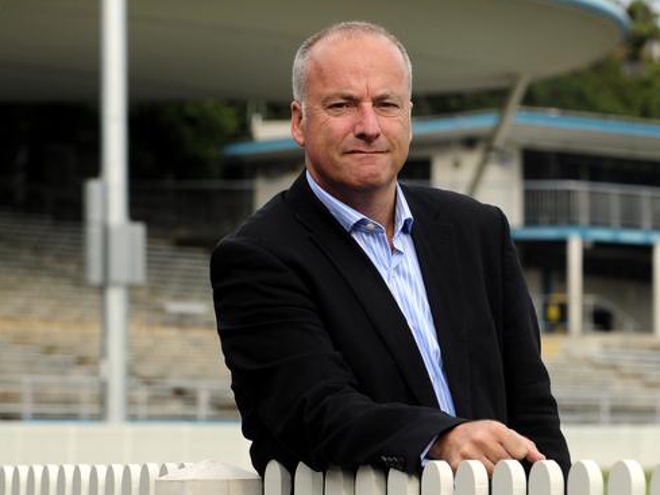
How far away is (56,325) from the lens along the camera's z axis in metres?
38.4

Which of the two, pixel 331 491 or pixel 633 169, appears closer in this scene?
pixel 331 491

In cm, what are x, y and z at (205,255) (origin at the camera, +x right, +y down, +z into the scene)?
(-285, 19, 4716)

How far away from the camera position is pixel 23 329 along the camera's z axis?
123 feet

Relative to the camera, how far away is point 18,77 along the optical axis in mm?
44208

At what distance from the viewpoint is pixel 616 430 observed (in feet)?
87.9

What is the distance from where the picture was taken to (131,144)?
5503 cm

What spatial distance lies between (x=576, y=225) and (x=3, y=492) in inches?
1719

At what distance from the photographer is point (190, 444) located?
22.8m

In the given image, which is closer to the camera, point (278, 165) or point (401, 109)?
point (401, 109)

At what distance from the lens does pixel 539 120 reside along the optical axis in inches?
2013

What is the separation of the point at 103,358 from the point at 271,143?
30.3 meters

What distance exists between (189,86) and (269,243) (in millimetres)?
41886

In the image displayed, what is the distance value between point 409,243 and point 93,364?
31.4 m

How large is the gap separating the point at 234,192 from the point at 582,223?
8.49m

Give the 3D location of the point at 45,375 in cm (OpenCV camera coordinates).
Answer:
(-471, 212, 3407)

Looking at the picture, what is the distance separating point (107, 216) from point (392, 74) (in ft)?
61.9

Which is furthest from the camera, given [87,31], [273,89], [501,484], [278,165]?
[278,165]

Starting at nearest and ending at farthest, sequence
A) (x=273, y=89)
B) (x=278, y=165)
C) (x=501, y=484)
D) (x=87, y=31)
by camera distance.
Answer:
(x=501, y=484) < (x=87, y=31) < (x=273, y=89) < (x=278, y=165)

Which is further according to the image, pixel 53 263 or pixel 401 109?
pixel 53 263

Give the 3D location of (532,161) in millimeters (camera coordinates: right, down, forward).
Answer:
(5191, -2215, 52598)

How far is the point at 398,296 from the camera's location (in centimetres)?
454

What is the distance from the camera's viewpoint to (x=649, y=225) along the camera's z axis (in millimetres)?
50916
